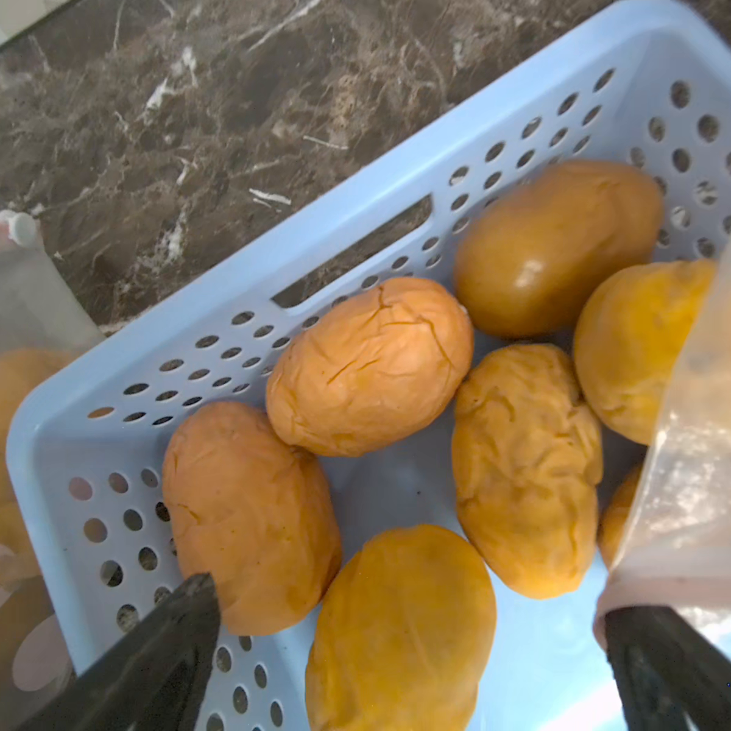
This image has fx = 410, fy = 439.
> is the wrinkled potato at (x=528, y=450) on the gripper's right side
yes
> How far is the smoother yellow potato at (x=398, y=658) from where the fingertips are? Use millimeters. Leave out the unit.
50
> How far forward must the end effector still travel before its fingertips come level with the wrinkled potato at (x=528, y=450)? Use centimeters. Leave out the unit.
5.0
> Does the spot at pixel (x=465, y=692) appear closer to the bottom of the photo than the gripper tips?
yes
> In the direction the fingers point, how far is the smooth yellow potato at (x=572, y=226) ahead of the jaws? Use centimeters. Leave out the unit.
8.4
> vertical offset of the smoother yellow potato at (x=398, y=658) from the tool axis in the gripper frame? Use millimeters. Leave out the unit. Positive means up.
-48
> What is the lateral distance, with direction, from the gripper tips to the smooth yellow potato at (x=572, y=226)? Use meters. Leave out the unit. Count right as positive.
0.056
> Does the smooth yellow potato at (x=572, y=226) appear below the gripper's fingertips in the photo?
no
